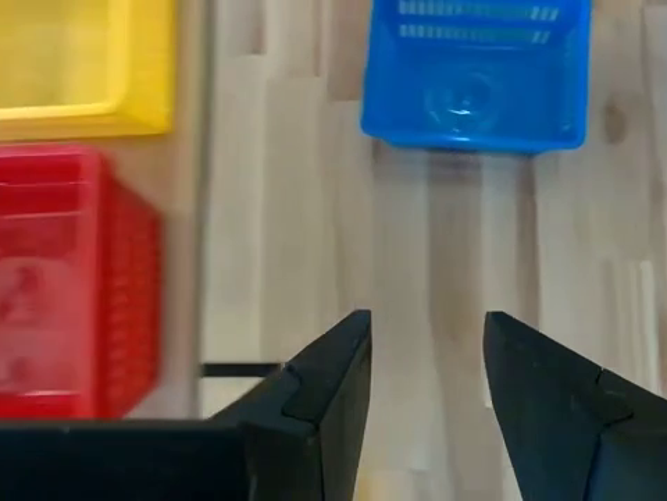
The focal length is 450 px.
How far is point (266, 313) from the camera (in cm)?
36.7
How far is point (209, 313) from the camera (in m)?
0.369
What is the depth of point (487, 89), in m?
0.372
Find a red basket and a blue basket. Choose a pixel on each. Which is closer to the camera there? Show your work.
Red basket: at (53, 231), depth ≈ 22.6 cm
Blue basket: at (477, 77), depth ≈ 37.3 cm
Comparison: 22.6 < 37.3
Closer to the camera: red basket
